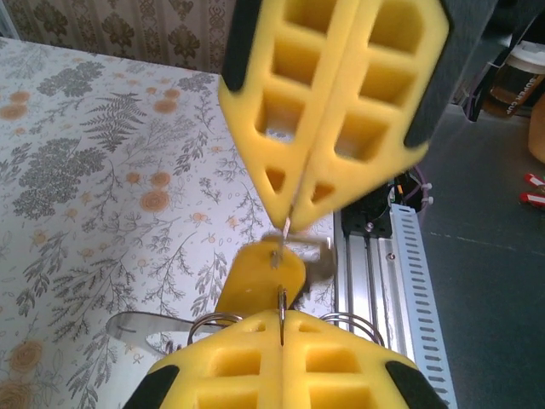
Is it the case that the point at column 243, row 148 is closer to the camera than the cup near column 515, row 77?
yep
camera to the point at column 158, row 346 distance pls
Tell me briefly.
Depth: 34.7 cm.
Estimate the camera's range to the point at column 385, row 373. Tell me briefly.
Somewhere near 6.0 cm.
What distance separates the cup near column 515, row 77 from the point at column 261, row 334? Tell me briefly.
~80.5 cm
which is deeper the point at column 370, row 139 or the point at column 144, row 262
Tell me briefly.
It would be the point at column 144, row 262.
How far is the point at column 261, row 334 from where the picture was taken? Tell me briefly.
About 7.6 cm.
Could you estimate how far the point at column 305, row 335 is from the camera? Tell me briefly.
Depth: 7.5 cm.
